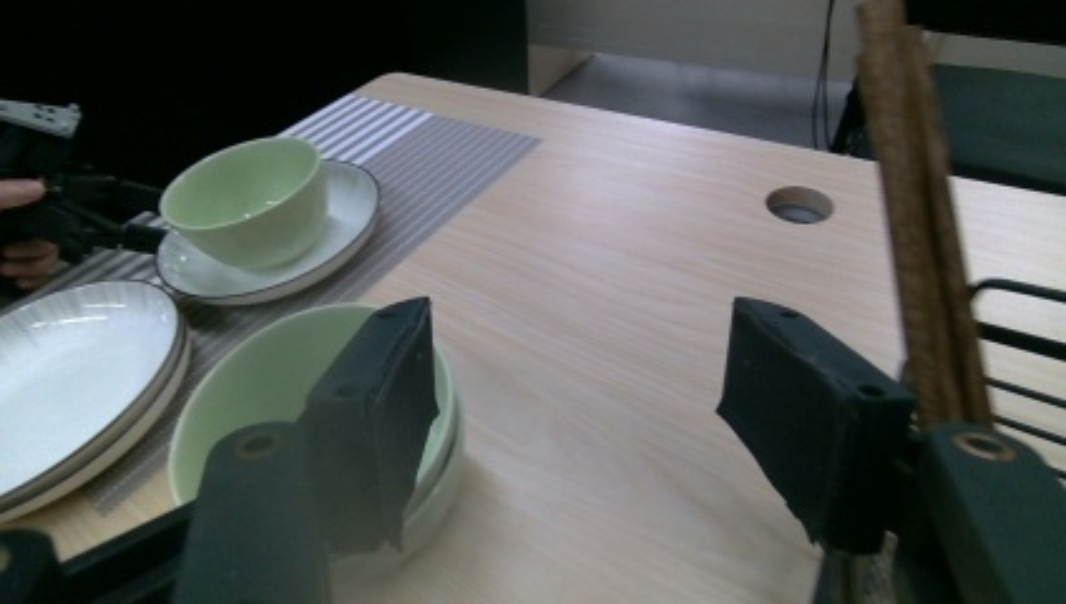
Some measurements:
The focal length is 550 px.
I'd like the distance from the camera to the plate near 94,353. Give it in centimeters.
38 centimeters
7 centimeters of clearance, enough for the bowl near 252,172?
no
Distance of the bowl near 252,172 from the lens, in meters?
0.46 meters
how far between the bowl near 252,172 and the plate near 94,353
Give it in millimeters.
182 millimeters
